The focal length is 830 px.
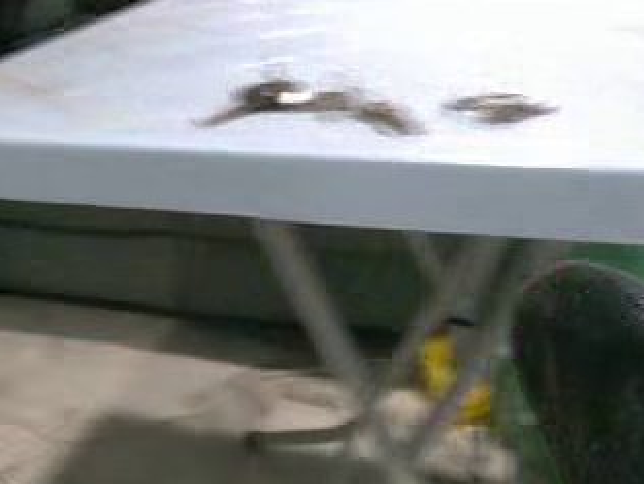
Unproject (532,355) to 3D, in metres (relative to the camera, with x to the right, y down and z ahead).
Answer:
(0.024, 0.013, 0.103)

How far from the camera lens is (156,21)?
0.840m

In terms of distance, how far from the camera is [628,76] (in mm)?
570

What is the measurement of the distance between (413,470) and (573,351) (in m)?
0.690

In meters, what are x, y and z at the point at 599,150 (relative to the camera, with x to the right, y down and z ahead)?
(0.140, -0.047, 0.453)

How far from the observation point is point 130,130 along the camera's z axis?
50.7 centimetres

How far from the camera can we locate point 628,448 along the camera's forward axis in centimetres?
8.3

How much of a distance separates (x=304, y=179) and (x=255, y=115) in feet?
0.248

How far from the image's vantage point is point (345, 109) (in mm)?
523

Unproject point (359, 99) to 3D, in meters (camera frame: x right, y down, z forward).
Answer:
(0.022, -0.090, 0.537)

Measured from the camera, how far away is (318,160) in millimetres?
459

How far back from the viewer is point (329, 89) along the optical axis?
1.860 feet

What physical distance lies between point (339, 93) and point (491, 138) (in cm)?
12.0

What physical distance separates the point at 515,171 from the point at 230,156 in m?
0.151

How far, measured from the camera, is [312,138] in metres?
0.480

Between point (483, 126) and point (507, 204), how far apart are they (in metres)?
0.060

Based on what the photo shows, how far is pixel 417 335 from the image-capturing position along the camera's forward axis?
1048 millimetres
